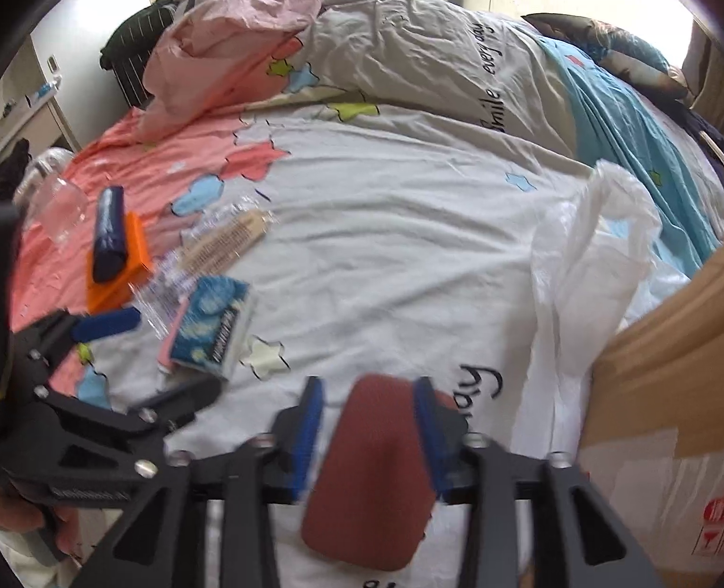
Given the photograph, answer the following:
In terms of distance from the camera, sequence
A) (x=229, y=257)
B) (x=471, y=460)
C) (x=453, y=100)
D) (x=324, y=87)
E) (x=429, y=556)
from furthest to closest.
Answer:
(x=324, y=87), (x=453, y=100), (x=229, y=257), (x=429, y=556), (x=471, y=460)

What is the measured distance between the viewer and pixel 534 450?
12.3 centimetres

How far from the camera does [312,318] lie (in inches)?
7.29

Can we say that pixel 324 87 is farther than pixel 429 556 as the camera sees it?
Yes

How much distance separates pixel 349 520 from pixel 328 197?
0.230 metres

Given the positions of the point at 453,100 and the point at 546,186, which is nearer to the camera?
the point at 546,186

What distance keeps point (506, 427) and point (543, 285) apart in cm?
8.5

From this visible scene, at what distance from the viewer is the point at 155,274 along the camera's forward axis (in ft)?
0.697

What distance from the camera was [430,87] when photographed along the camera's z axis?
0.907 feet

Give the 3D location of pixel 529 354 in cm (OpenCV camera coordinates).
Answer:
(10.8, 3.7, 16.1)

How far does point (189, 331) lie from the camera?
6.29 inches

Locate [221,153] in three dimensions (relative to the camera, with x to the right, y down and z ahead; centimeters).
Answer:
(-17.0, -17.2, 29.4)

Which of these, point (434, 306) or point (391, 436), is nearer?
point (391, 436)

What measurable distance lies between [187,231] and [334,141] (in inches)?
7.00

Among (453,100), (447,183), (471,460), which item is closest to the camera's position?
(471,460)

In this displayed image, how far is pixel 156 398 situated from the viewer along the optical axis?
9.6cm

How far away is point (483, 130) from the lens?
0.890 feet

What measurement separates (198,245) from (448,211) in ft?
0.670

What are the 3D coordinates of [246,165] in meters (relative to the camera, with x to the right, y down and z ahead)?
(-0.125, -0.141, 0.275)

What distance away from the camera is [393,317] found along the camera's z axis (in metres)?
0.181

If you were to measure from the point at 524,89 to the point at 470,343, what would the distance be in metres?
0.340

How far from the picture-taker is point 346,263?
0.204m

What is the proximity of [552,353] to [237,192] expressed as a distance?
0.969ft
